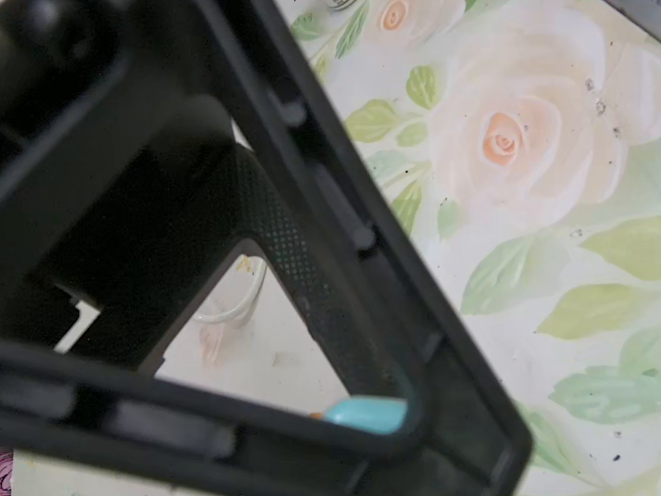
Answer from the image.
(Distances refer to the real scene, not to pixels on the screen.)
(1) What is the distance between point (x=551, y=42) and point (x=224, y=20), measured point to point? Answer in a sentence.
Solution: The distance is about 265 mm.
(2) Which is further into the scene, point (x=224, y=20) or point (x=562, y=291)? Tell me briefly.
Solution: Farther: point (x=562, y=291)
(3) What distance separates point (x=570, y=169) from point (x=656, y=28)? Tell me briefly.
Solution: Looks like 74 mm.
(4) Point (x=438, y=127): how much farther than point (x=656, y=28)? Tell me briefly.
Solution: Something like 84 mm.
